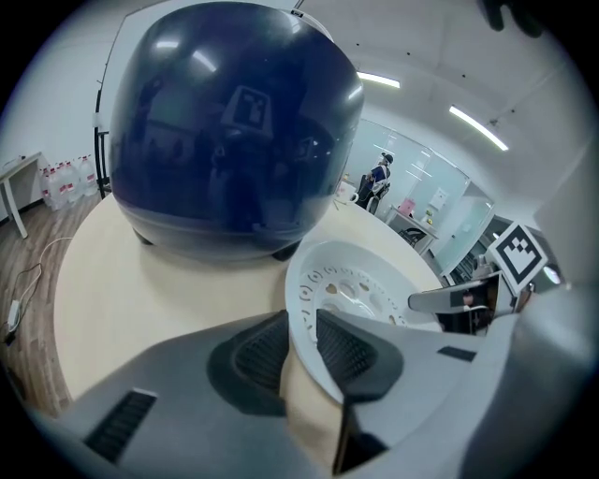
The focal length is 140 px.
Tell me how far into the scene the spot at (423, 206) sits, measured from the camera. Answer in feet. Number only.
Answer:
8.5
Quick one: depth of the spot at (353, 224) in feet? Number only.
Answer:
1.5
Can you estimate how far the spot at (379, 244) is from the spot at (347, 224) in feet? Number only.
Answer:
0.4
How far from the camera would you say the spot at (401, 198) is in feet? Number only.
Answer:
9.3
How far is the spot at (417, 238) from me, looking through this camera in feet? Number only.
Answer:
7.8
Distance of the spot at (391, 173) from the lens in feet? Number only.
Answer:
9.2
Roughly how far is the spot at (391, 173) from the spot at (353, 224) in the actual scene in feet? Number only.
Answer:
11.3
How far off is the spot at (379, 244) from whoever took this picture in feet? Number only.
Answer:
1.3
